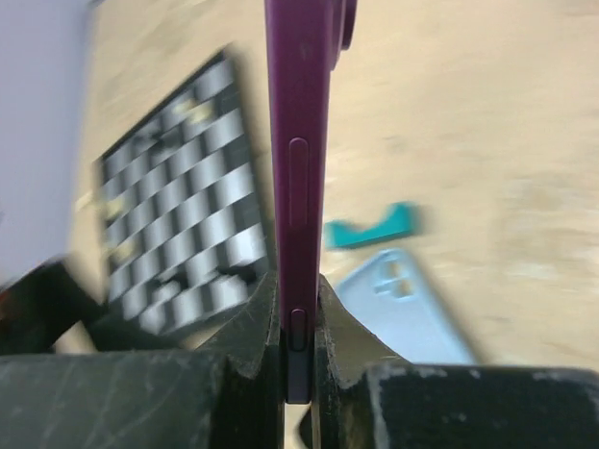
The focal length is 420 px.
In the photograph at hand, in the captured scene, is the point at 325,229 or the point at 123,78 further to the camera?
the point at 123,78

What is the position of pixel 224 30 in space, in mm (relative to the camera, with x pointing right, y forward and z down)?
(-96, 537, -248)

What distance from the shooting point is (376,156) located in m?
0.377

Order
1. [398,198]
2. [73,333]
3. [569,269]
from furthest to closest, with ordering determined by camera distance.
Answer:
[398,198], [73,333], [569,269]

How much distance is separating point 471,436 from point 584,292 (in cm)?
29.7

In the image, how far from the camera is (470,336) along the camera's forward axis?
0.308m

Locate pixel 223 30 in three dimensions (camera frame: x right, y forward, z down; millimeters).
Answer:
(-97, 537, -248)

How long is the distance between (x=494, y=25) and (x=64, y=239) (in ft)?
2.551

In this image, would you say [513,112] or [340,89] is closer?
[513,112]

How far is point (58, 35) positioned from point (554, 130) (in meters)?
0.861

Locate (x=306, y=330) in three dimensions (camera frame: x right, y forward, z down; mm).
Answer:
(1, 93, 24)

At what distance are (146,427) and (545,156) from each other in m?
0.328

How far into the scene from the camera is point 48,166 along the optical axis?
2.530ft

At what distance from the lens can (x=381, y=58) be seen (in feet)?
1.270

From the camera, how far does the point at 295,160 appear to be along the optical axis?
0.225 feet

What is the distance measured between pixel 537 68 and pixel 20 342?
0.400 metres

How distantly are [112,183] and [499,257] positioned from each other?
53.4 centimetres

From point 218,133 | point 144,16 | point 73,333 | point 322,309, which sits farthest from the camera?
point 144,16

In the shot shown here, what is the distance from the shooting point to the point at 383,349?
0.270 ft

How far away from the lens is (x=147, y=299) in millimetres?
530

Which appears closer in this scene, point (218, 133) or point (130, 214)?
point (218, 133)

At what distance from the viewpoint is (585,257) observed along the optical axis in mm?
271

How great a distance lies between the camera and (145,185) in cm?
56.3
